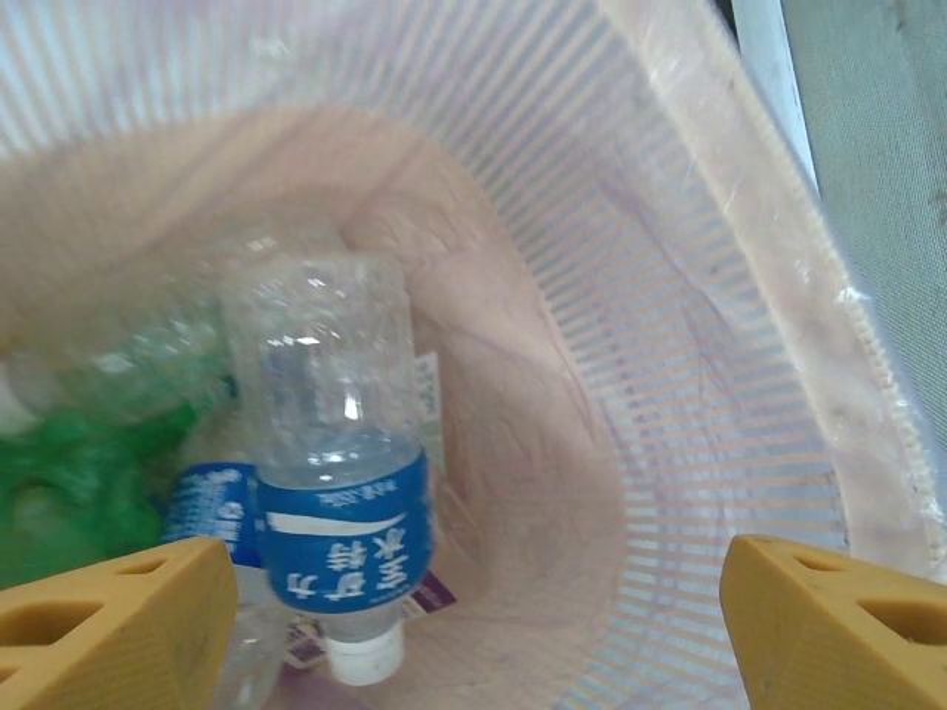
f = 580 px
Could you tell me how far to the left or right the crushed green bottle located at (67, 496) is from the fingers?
Left 5.7 in.
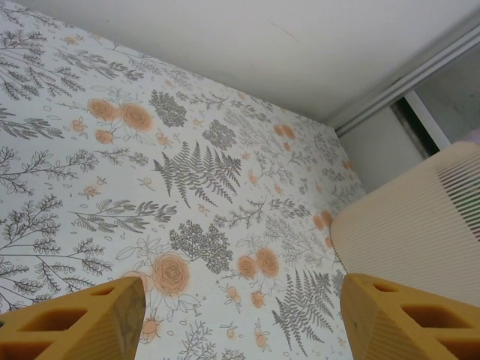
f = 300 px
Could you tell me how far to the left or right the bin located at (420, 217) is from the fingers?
Right 10.7 in.
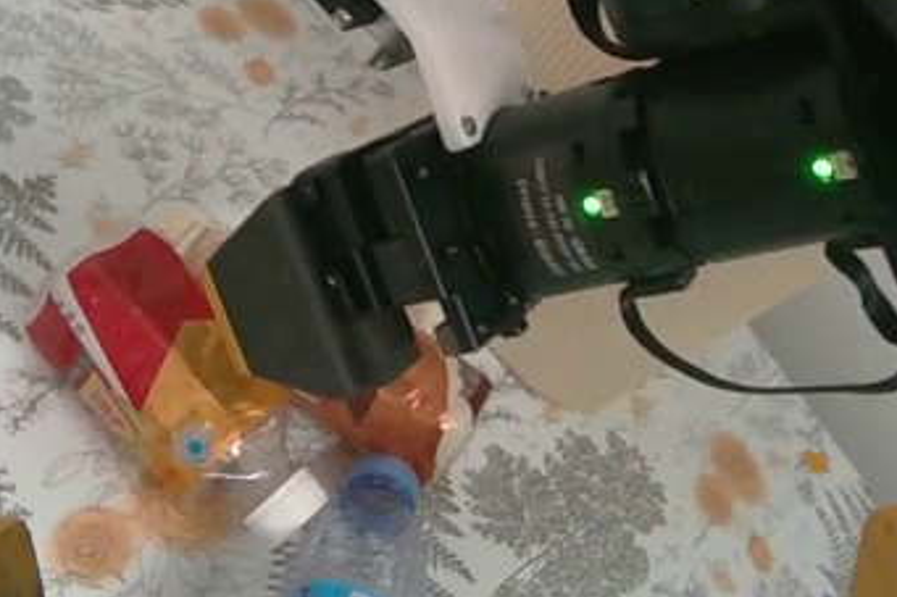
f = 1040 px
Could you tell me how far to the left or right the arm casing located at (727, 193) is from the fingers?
Right 2.7 in.
